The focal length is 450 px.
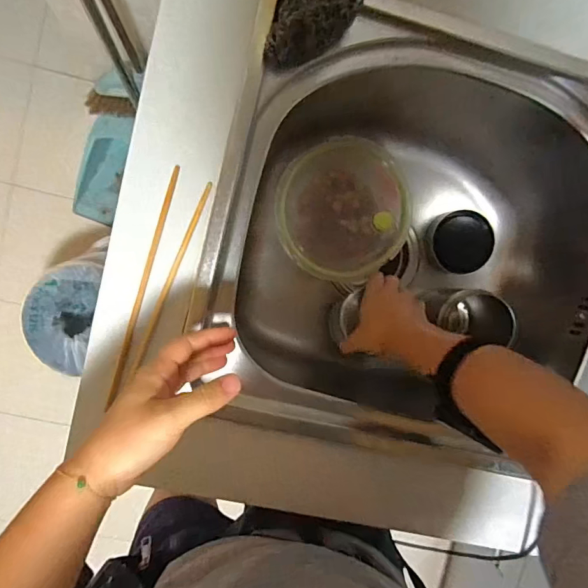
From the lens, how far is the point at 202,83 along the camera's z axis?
1.336 ft

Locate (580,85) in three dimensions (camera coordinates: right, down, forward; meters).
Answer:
(0.278, -0.203, 0.476)

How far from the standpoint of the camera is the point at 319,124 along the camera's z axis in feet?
2.038

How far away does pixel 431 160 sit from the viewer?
0.651 meters

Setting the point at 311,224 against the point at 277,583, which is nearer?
the point at 277,583

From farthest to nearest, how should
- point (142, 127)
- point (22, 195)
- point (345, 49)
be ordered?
point (22, 195), point (345, 49), point (142, 127)

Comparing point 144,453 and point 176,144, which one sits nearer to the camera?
point 144,453

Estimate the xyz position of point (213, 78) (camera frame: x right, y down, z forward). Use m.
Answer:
(-0.075, -0.194, 0.409)

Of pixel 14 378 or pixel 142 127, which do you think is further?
pixel 14 378

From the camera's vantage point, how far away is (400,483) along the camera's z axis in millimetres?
505

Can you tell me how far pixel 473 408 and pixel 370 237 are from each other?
32.0 cm

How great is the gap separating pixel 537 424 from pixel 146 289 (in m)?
0.332

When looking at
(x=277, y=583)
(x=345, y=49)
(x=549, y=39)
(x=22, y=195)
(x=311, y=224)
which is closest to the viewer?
(x=277, y=583)

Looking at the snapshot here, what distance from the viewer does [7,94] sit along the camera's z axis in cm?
109.5

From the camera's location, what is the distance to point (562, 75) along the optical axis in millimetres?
472

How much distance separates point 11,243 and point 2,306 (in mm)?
169

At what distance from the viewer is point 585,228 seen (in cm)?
56.3

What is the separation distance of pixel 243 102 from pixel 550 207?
423 mm

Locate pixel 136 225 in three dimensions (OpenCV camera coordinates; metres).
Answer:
(-0.149, -0.063, 0.410)

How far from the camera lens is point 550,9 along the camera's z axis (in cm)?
47.8

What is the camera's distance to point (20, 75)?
109.1cm

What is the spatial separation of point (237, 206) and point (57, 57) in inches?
38.27

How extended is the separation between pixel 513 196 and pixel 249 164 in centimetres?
40.2
